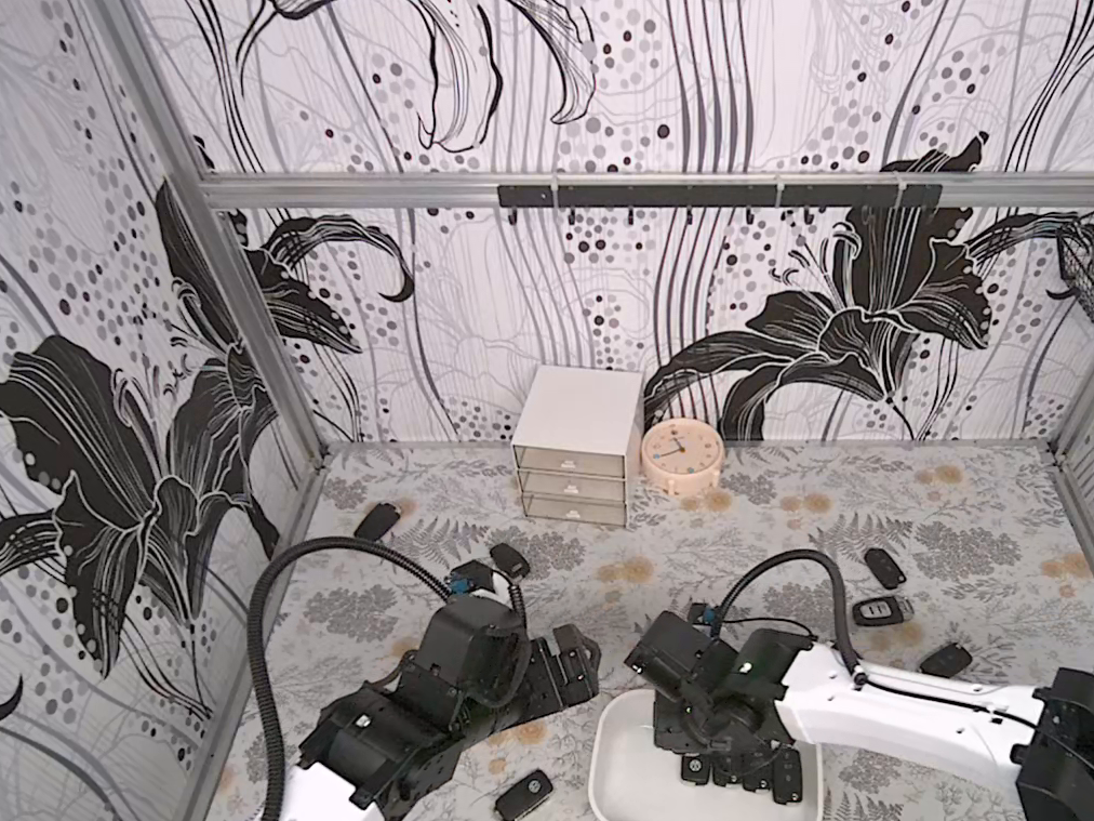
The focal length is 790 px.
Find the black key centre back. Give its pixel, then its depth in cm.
(506, 556), 109.3 cm
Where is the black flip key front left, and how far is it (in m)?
(520, 798), 0.882 m
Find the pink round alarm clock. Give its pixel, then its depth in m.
(681, 458), 1.187 m
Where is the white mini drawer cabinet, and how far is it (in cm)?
(575, 442), 104.1 cm
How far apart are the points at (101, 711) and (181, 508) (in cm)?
24.4
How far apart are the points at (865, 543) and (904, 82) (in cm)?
57.3
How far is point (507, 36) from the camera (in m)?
0.826
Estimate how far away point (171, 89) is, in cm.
85.3
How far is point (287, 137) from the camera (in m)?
0.900
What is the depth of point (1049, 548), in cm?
110.9
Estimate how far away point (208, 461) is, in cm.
99.4
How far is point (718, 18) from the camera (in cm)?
81.7
